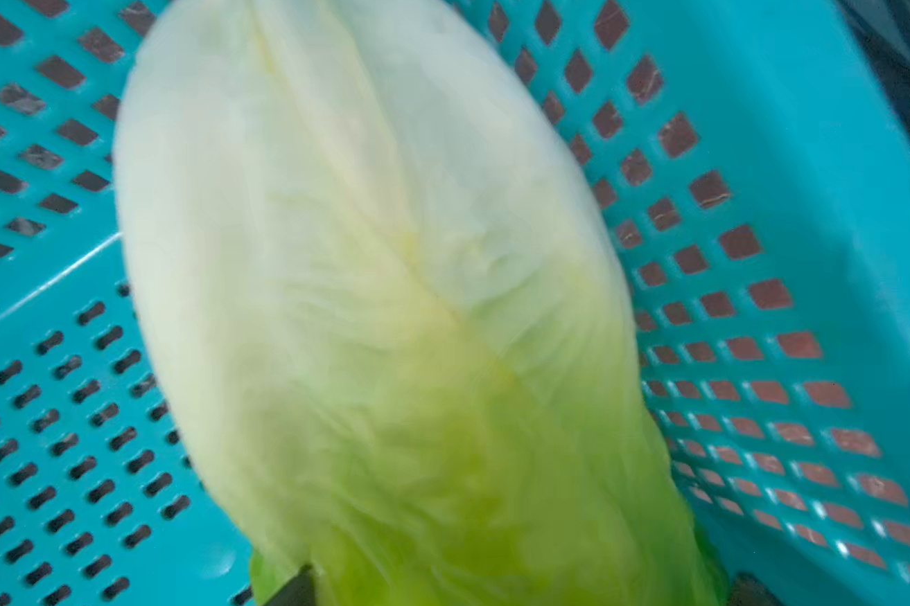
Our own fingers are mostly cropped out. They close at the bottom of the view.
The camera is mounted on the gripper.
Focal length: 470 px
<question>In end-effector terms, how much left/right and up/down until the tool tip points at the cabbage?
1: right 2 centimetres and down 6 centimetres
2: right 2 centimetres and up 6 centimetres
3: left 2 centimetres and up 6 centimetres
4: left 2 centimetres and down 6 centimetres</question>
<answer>3</answer>
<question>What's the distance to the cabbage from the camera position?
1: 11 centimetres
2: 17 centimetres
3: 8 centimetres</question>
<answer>3</answer>
